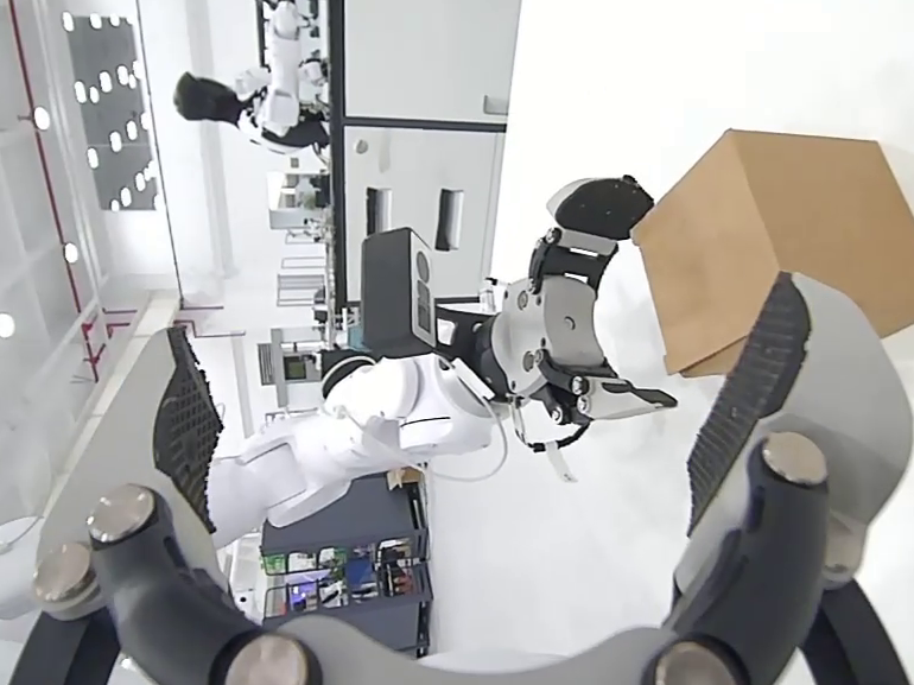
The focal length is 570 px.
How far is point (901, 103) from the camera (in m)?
0.232
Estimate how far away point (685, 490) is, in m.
0.395
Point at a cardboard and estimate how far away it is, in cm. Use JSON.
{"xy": [762, 205], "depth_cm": 21.1}
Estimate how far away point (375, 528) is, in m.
4.716
